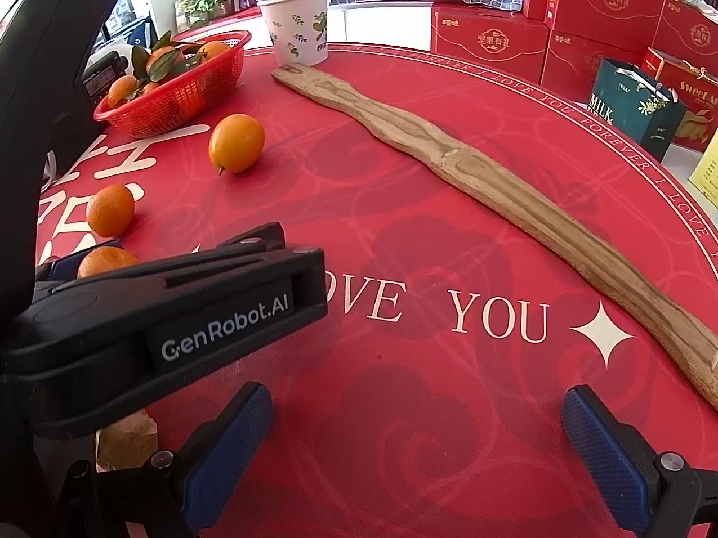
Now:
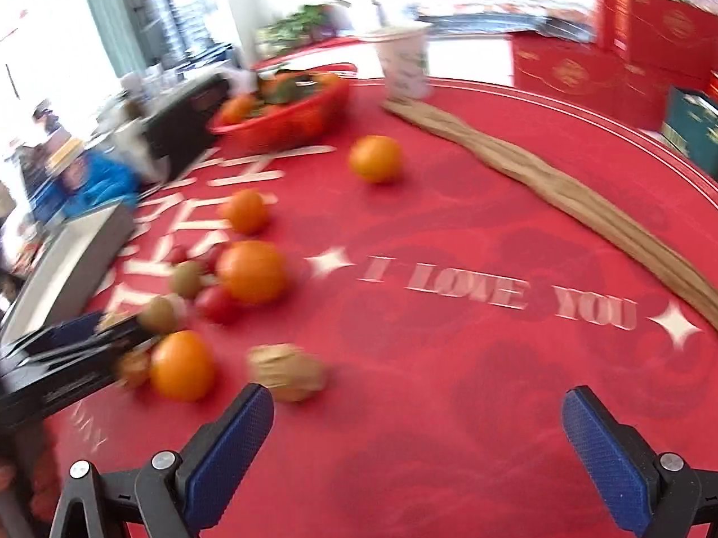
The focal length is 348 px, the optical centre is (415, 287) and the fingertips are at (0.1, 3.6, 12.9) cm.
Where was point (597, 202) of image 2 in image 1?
[507, 181]
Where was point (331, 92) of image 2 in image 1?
[210, 63]
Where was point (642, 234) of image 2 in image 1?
[562, 220]
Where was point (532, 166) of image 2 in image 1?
[430, 139]
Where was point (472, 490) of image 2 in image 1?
out of view
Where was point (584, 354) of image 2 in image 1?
[484, 379]
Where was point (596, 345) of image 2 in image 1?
[500, 365]
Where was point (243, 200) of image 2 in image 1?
[105, 196]
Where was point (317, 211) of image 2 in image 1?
[183, 205]
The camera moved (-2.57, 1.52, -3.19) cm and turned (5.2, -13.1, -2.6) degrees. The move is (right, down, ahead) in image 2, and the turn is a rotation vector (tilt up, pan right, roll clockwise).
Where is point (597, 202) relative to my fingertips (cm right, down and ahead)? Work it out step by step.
In image 1: (507, 181)
Lens distortion: too large to triangulate
Estimated depth ~ 18.7 cm
Right of the camera ~ 11.1 cm
Down from the camera ~ -5.2 cm
Offset = (right, down, depth) - fingertips = (11.1, -5.2, 18.7) - (0.1, 3.6, 12.9) = (11.0, -8.8, 5.8) cm
Would closing now pinch that exact spot? no
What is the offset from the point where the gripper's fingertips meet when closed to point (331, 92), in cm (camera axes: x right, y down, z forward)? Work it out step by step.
In image 1: (210, 63)
Lens distortion: too large to triangulate
Estimated depth ~ 27.1 cm
Right of the camera ~ -7.6 cm
Down from the camera ~ -17.6 cm
Offset = (right, down, depth) - fingertips = (-7.6, -17.6, 27.1) - (0.1, 3.6, 12.9) = (-7.7, -21.2, 14.2) cm
Would closing now pinch that exact spot? no
